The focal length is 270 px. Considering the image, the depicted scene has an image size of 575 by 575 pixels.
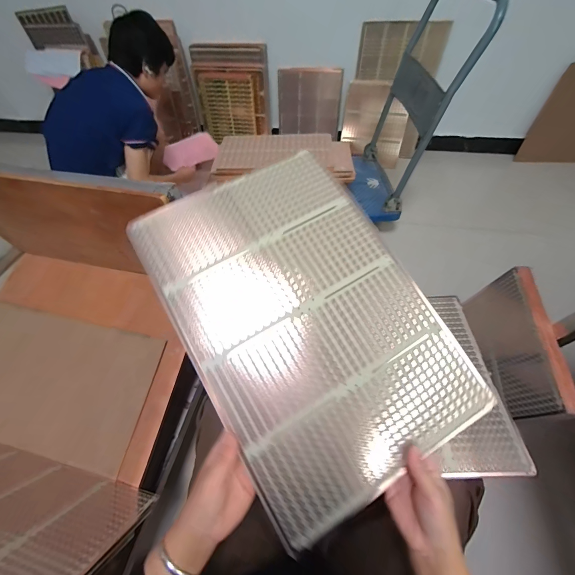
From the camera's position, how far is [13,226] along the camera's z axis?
67.8cm

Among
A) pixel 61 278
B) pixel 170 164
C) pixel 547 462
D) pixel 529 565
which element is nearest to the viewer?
pixel 61 278

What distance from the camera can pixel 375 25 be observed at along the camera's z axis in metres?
1.27

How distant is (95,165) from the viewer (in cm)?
101.4

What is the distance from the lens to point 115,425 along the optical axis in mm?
577

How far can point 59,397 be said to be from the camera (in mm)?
612

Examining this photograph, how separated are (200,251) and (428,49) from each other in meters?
1.61

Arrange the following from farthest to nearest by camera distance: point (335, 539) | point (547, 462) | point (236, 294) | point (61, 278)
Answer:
point (547, 462) → point (61, 278) → point (335, 539) → point (236, 294)

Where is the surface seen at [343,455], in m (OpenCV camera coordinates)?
(0.068, 0.204, 0.327)

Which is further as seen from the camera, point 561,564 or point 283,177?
point 561,564

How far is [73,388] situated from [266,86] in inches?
64.35

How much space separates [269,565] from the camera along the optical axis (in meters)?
0.41

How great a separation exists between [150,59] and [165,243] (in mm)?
1079

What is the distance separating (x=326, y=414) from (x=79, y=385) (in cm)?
60.3

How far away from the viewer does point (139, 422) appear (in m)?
0.57

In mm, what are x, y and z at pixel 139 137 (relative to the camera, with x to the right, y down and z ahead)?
(-564, -572, 1027)

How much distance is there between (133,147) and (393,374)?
3.895ft

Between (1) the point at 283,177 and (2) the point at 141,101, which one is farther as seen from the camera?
(2) the point at 141,101

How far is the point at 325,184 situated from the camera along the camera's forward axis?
42.2 cm

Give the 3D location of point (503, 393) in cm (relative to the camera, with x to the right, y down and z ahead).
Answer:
(45.8, 22.5, 57.2)

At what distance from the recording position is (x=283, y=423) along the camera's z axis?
0.33 meters

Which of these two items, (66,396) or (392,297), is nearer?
(392,297)

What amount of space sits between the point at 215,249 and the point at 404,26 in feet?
5.22
